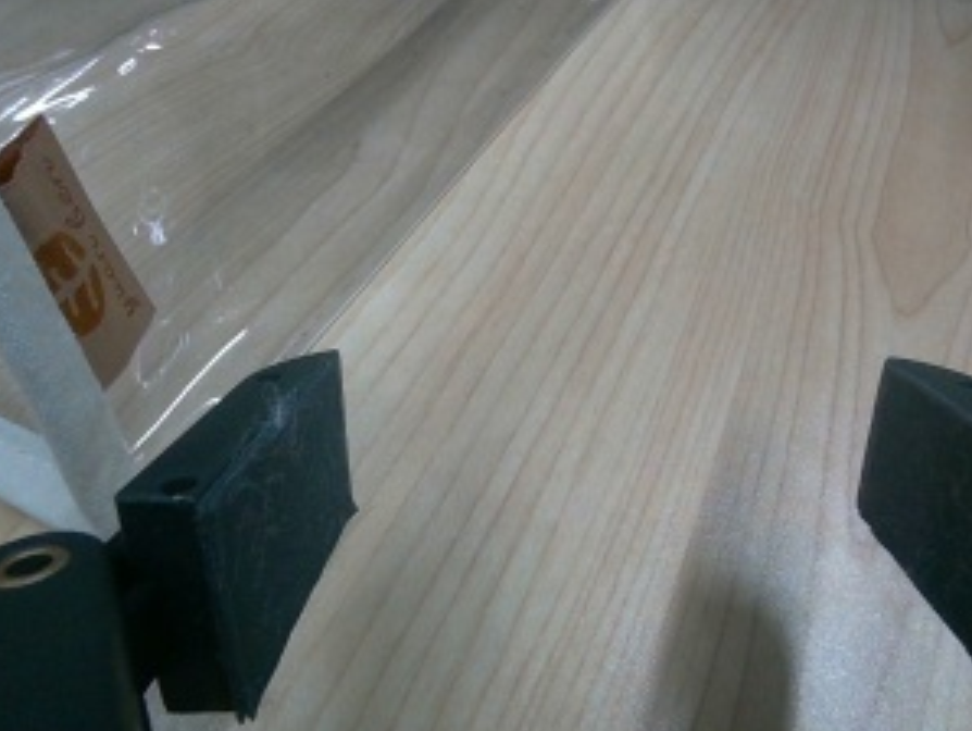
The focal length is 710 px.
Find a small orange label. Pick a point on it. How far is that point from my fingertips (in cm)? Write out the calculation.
Where the fingertips would meet: pixel (605, 416), depth ≈ 11.2 cm
Small orange label: pixel (70, 279), depth ≈ 8.5 cm
Forward = object depth - fingertip depth = 8.5 - 11.2 = -2.7 cm
Right of the fingertips ≈ -6.8 cm
Down from the fingertips ≈ -1.8 cm
Distance = √(forward² + right² + down²) = √((-2.7)² + (-6.8)² + (-1.8)²) = 7.5 cm
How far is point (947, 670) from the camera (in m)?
0.108
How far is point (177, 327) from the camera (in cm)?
13.4
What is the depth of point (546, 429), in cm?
12.8
